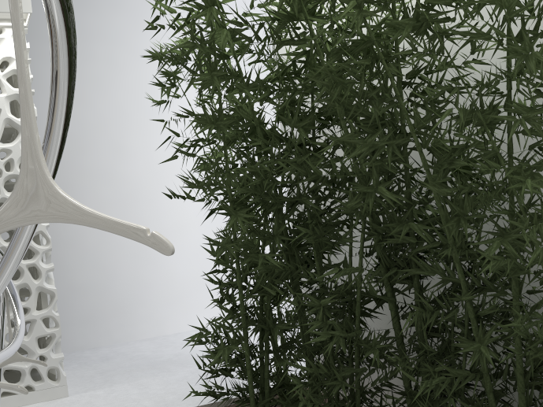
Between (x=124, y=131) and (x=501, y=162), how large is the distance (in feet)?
21.9

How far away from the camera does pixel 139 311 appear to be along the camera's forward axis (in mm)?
8457

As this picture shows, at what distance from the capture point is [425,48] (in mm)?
2389

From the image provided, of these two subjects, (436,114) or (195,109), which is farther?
(195,109)

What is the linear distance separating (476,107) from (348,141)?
0.56 m

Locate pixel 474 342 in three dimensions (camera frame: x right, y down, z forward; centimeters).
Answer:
(77, 53, 259)

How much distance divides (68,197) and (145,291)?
755 centimetres

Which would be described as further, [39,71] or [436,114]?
[39,71]

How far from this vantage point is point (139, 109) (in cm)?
859

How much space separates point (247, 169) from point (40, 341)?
3821mm

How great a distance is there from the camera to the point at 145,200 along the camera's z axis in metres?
8.56

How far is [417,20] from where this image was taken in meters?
2.58

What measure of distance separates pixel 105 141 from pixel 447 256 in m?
6.11

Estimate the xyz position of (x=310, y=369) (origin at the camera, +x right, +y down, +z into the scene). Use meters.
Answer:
(0.18, 0.76, 3.18)

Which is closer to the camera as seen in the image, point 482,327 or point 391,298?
point 482,327

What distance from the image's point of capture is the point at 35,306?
587cm

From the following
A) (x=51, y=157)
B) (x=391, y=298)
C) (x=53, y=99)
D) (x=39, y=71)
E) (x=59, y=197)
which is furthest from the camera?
(x=39, y=71)

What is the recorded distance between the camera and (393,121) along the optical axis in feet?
9.92

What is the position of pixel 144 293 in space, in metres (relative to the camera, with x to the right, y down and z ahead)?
(-1.53, 1.09, 8.49)

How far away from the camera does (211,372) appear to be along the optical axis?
3825 mm

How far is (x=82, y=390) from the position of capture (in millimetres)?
6068

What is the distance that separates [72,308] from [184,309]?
1.33m

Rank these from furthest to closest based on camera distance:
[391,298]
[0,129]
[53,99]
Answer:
[0,129]
[391,298]
[53,99]
